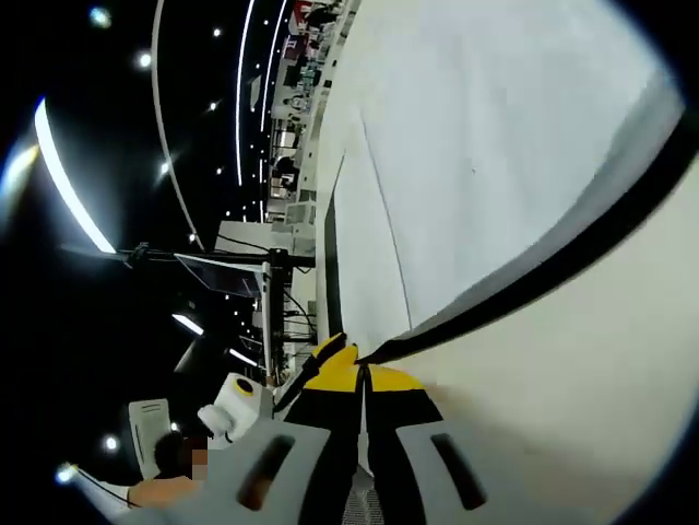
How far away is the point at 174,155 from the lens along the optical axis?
243.8 cm

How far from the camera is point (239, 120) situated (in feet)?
12.92

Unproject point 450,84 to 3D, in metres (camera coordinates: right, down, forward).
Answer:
(0.045, -0.089, 0.080)

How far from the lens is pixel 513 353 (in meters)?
0.07

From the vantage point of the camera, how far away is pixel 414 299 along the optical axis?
11.9 centimetres

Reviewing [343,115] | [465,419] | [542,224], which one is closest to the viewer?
[542,224]

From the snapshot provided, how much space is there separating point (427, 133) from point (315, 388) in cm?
13.4

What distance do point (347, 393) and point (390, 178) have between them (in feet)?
0.44

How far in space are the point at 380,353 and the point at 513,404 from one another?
127 millimetres

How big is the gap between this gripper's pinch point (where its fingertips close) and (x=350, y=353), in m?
0.10

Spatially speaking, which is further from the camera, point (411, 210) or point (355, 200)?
point (355, 200)

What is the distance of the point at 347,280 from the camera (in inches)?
10.76

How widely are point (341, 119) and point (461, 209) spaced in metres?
0.46

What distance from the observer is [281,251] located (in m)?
0.68

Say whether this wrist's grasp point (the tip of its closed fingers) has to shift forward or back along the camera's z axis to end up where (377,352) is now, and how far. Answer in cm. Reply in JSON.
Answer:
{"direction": "forward", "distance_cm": 5.5}

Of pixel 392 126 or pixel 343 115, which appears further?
pixel 343 115

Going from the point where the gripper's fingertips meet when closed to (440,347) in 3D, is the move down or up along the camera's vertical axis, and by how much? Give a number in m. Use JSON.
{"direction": "up", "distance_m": 0.020}

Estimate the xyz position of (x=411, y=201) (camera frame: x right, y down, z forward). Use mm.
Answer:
(30, -37, 124)

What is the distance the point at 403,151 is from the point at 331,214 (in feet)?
1.03

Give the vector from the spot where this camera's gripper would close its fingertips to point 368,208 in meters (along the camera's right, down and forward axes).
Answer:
(0.005, -0.115, 0.077)

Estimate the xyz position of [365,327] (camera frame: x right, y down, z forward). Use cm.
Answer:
(0.6, 5.4, 20.1)

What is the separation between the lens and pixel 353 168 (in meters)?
0.27

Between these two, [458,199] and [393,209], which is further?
[393,209]

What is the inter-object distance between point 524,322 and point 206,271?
0.68 meters

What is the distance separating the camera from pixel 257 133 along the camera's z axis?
15.742 feet

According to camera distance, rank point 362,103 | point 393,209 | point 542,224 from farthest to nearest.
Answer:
point 362,103, point 393,209, point 542,224

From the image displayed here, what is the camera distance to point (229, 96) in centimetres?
328.8
